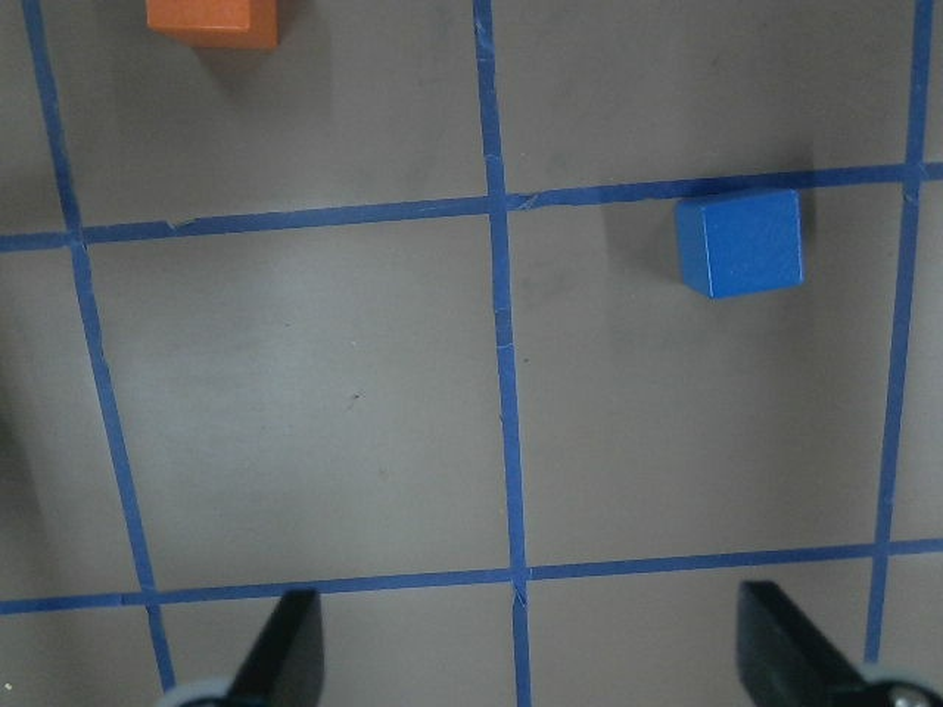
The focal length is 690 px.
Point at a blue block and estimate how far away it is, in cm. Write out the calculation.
Pixel: (738, 239)
Edges: (680, 250), (799, 236)
Apparent span = sqrt((799 - 680)**2 + (250 - 236)**2) = 120 px
True span ~ 6.0 cm
Distance = focal length * true span / apparent span = 690 * 6.0 / 120 = 34.5 cm
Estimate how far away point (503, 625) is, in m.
0.457
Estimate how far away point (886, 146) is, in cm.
38.1
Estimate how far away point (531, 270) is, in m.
0.398
